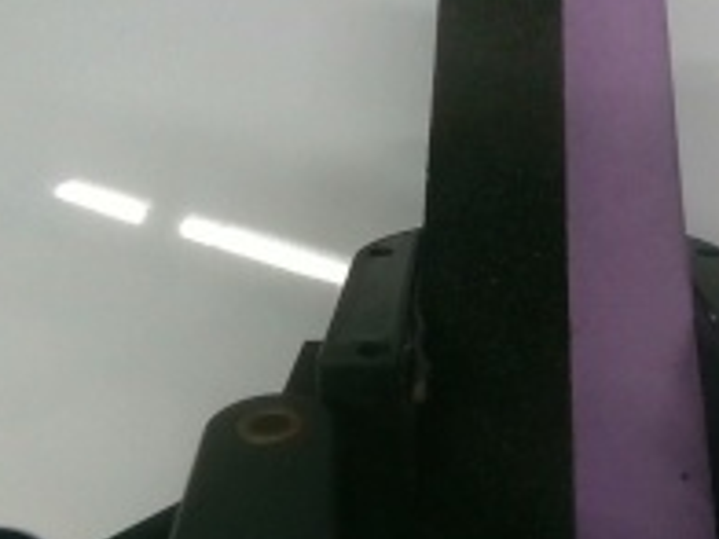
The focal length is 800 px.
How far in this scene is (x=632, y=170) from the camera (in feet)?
0.295

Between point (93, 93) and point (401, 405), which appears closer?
point (401, 405)

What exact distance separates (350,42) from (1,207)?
81 mm

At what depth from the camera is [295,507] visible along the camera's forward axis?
0.062 meters

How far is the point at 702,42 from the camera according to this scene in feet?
0.568

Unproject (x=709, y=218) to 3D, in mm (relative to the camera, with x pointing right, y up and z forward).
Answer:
(71, 10, 155)

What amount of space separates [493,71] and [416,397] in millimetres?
43

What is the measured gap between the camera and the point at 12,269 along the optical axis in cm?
16.6

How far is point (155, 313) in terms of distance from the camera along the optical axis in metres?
0.159

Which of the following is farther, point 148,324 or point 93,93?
point 93,93

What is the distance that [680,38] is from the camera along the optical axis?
0.174m

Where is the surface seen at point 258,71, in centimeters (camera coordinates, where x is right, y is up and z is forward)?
(-2.2, 4.4, 18.2)

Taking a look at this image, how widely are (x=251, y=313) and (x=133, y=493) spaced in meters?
0.038

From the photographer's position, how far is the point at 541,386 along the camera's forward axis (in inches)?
3.12

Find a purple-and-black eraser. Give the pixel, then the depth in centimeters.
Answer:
(563, 236), 8.6 centimeters

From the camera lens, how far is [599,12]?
102 millimetres

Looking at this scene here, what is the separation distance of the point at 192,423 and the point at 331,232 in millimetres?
45

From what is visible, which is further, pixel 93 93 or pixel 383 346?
pixel 93 93
